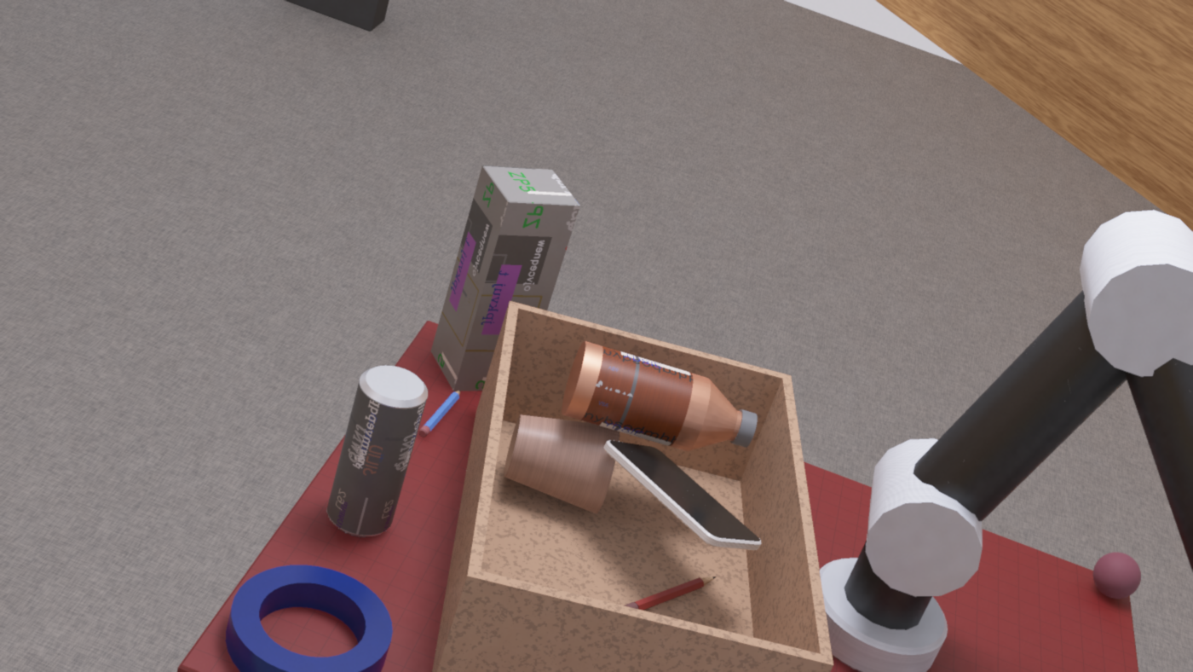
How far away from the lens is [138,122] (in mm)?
3433

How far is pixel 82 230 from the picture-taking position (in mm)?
3005

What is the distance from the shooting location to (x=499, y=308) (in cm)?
144.4

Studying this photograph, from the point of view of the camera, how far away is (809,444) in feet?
10.169

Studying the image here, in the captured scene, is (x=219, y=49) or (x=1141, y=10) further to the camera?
(x=1141, y=10)

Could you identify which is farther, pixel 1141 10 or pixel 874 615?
pixel 1141 10

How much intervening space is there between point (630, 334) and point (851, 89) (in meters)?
3.692

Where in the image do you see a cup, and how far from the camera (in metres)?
(561,459), 1.332 metres

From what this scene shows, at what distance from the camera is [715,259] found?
366.8 centimetres

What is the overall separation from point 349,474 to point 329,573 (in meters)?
0.087

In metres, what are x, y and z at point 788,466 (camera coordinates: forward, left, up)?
(1.327, -0.159, -0.107)

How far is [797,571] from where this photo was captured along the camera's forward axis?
1222mm

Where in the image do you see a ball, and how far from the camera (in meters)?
(1116, 575), 1.476 meters

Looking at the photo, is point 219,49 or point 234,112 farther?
point 219,49

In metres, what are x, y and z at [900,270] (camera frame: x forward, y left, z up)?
(3.907, -0.739, 0.159)

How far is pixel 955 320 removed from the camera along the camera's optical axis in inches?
148.02

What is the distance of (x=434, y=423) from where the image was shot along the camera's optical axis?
1416mm

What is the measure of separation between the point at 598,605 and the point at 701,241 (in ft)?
8.792

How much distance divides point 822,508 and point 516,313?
34.6cm
